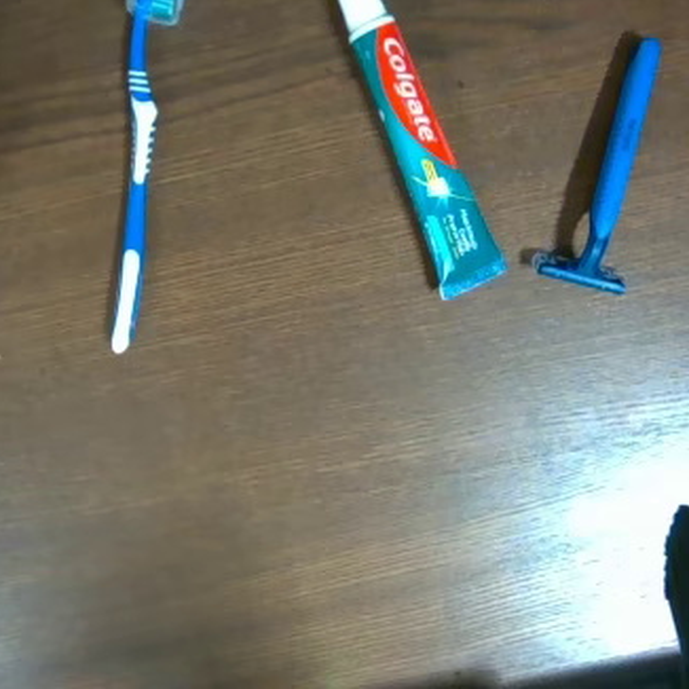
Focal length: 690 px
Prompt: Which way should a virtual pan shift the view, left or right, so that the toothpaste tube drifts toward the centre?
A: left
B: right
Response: B

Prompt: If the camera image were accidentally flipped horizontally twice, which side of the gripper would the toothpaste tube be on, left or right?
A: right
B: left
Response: A

